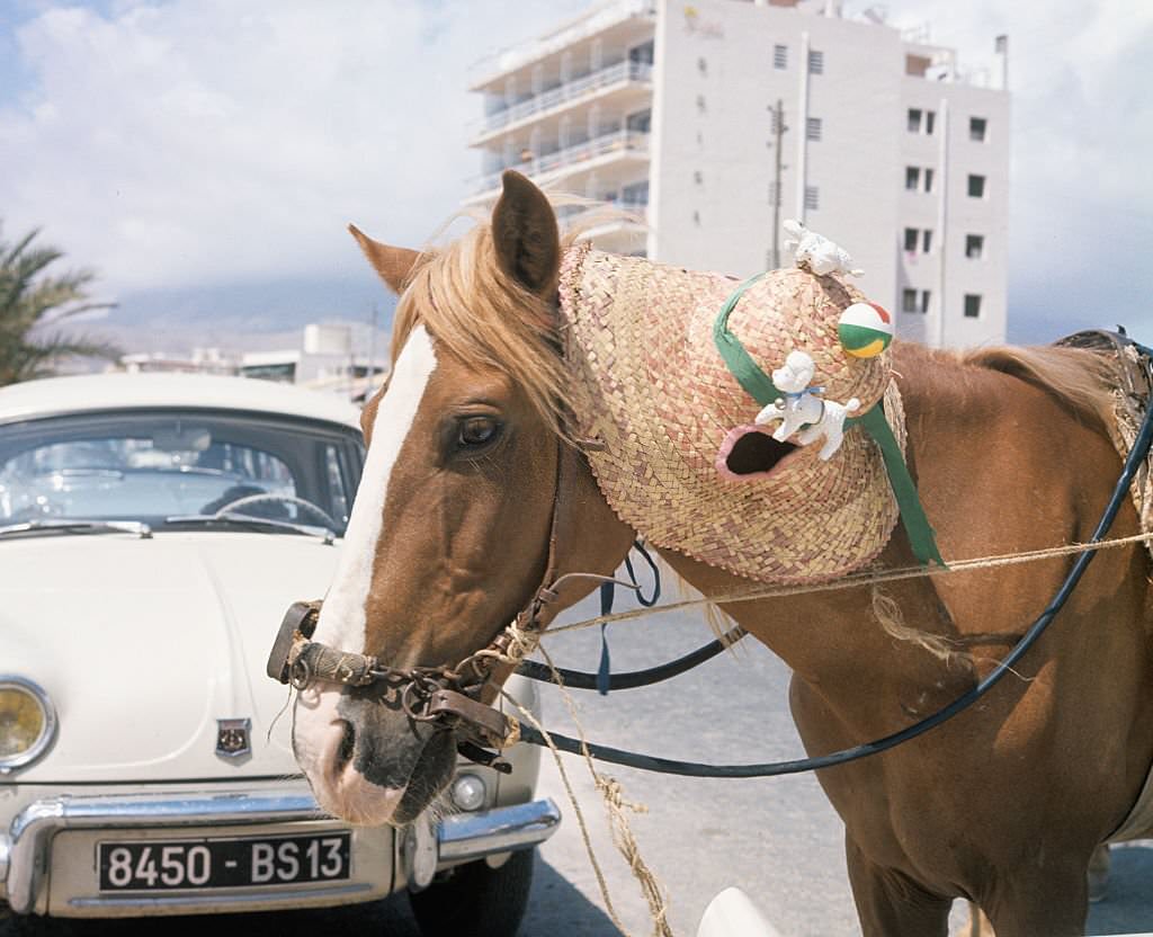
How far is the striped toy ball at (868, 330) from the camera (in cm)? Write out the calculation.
Edges: (865, 302), (865, 359)
True span: about 8.9 cm
Span in pixels = 359 - 302 = 57 px
Focal length: about 1250 px
Depth = focal length * true span / span in pixels = 1250 * 8.9 / 57 = 195.2 cm
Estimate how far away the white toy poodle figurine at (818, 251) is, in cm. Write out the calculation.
Edges: (783, 226), (862, 273)
True span: about 15.1 cm
Span in pixels = sqrt((862 - 783)^2 + (273 - 226)^2) = 92 px
Depth = focal length * true span / span in pixels = 1250 * 15.1 / 92 = 205.2 cm
